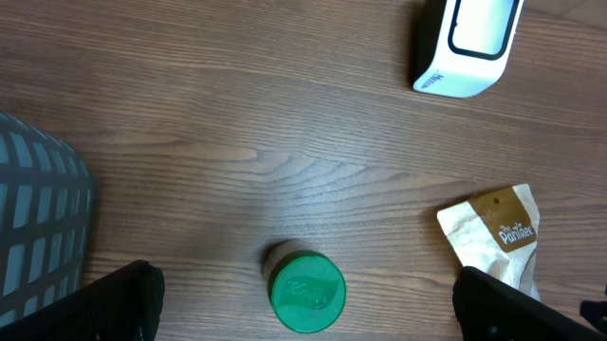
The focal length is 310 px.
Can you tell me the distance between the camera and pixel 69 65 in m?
0.311

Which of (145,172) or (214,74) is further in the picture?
(214,74)

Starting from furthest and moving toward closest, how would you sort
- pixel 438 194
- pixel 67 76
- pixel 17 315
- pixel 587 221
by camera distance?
pixel 587 221, pixel 438 194, pixel 67 76, pixel 17 315

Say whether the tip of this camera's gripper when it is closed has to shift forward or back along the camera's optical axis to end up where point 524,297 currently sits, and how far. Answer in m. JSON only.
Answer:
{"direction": "back", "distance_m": 0.023}

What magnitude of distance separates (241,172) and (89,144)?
0.154 meters

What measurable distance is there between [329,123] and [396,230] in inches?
5.95

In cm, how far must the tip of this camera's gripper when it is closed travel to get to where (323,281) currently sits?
17.9

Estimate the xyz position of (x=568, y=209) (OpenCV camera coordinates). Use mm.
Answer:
(366, 53, 423)

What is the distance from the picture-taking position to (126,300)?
82mm

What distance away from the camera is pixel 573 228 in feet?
1.384

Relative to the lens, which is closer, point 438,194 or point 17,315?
point 17,315

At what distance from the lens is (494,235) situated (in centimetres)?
36.5

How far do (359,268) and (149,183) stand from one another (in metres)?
0.249

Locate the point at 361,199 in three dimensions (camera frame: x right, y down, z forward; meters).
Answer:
(0.067, 0.033, 0.363)

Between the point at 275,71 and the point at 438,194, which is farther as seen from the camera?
the point at 438,194

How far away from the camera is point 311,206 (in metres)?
0.350

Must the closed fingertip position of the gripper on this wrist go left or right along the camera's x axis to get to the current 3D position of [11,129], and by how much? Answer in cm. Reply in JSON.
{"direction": "left", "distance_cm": 16.8}

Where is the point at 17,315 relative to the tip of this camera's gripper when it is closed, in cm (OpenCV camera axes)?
(-16.5, 5.0, 8.1)

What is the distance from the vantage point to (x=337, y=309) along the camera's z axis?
0.868 feet

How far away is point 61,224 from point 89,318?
19.8 centimetres

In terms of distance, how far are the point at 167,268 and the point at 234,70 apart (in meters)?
0.224

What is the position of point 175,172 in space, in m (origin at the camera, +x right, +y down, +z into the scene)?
(-0.136, 0.001, 0.324)

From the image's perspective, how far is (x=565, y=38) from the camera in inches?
17.46

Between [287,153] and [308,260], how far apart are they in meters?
0.132

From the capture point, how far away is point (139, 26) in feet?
1.076

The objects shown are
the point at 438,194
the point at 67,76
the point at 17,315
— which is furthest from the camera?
the point at 438,194

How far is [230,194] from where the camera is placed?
333 millimetres
